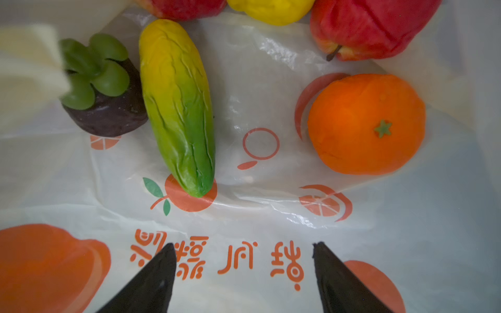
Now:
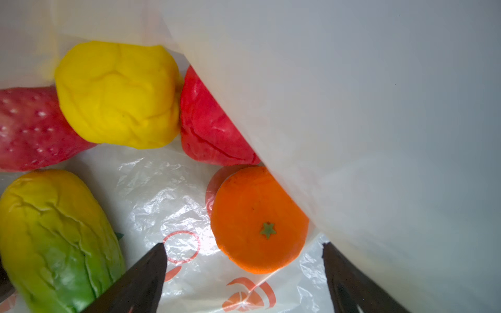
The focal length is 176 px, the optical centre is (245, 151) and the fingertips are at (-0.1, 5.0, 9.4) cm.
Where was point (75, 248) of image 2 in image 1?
[200, 95]
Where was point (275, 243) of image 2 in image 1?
[387, 144]
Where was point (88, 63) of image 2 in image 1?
out of view
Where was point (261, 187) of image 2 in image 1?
[391, 84]
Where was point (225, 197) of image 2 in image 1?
[343, 88]
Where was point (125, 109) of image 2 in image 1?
out of view
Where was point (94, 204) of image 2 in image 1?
[206, 72]
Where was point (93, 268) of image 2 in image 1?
[207, 121]
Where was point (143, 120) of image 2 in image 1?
out of view
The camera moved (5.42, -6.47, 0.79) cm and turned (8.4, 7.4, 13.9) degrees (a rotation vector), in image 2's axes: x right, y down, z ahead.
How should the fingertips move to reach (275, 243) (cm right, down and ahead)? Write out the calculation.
Same point in image 1: (387, 144)
Lens distortion: small
Corrected for the turn = (387, 144) rotated by (-8.4, -7.4, -13.9) degrees = (350, 141)
Parallax in y = 141 - 243 = -102 px
Pixels from centre = 141 - 151 = -10 px
Depth = (focal length * move down - pixels from centre * move ahead) / parallax = (176 * (-6.47) - (-10) * 0.79) / (-102) = (-1138.72 - (-7.9)) / (-102) = -1130.82 / (-102) = 11.1 cm
Right of the camera ≈ 1.9 cm
Down from the camera ≈ 5.5 cm
Offset = (right, down, depth) - fingertips = (1.9, 5.5, 11.1) - (-0.1, 5.0, 9.4) = (2.0, 0.5, 1.7) cm
Would the fingertips close on that exact spot? maybe
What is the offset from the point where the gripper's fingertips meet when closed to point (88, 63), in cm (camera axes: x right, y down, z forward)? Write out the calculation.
Same point in image 1: out of view, so can't triangulate
Depth by eye ≈ 9.1 cm
Right of the camera ≈ -8.1 cm
Down from the camera ≈ -4.2 cm
Offset = (right, down, depth) - fingertips = (-8.1, -4.2, 9.1) - (-0.1, 5.0, 9.4) = (-8.0, -9.2, -0.3) cm
Would the fingertips close on that exact spot? no
